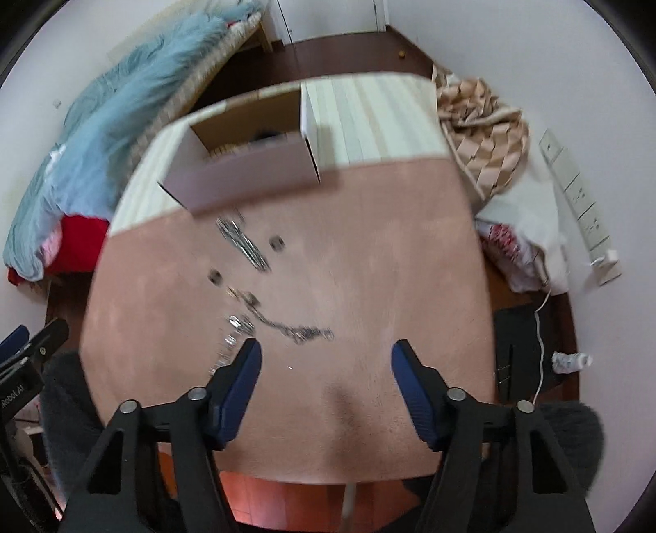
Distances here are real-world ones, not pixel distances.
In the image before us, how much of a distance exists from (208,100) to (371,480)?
2.002 metres

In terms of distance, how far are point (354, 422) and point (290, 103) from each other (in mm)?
365

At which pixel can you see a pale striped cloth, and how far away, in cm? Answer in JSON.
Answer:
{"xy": [369, 119], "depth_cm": 29.9}

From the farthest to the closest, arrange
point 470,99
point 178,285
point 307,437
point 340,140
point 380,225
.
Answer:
point 470,99 > point 340,140 > point 178,285 > point 380,225 > point 307,437

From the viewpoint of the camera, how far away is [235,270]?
0.828ft

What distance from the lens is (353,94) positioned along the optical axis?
330mm

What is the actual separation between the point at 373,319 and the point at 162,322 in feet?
0.777

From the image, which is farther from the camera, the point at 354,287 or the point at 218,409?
the point at 354,287

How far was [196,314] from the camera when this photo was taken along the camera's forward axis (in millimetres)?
244

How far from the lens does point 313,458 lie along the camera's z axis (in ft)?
0.585

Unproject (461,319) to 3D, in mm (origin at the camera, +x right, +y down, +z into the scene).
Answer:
(118, 36, 197)

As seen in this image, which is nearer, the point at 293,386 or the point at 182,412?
the point at 182,412

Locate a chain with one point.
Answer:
(304, 331)

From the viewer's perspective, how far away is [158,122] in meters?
0.492

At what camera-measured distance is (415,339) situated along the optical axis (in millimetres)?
199

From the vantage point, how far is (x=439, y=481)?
42 millimetres

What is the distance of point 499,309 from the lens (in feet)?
1.874

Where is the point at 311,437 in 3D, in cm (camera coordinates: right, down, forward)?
(-1.3, 13.6, 18.6)

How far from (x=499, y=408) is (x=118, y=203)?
66.4 cm
